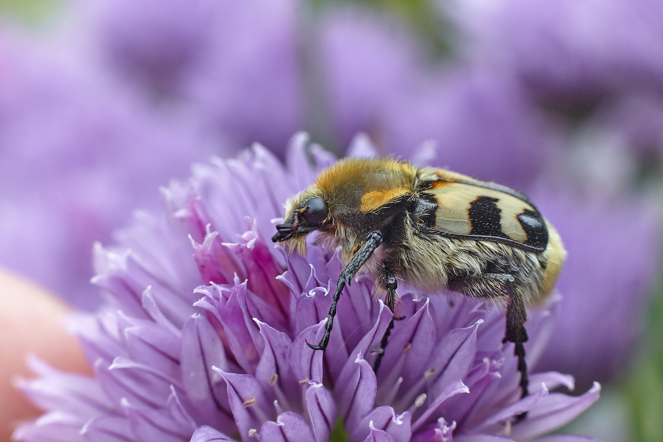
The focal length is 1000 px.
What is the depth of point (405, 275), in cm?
4.2
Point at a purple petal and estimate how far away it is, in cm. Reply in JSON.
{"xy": [203, 372], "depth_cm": 4.2}
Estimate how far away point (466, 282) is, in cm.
4.2
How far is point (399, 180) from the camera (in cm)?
4.3
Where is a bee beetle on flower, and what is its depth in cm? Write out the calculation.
Pixel: (429, 237)
Endpoints: (291, 199), (558, 273)
Size in the image = sqrt((558 - 291)^2 + (273 - 199)^2) = 277 px
Real size ≈ 1.2 cm
Depth = focal length * real size / size in the image = 1000 * 1.2 / 277 = 4.3 cm
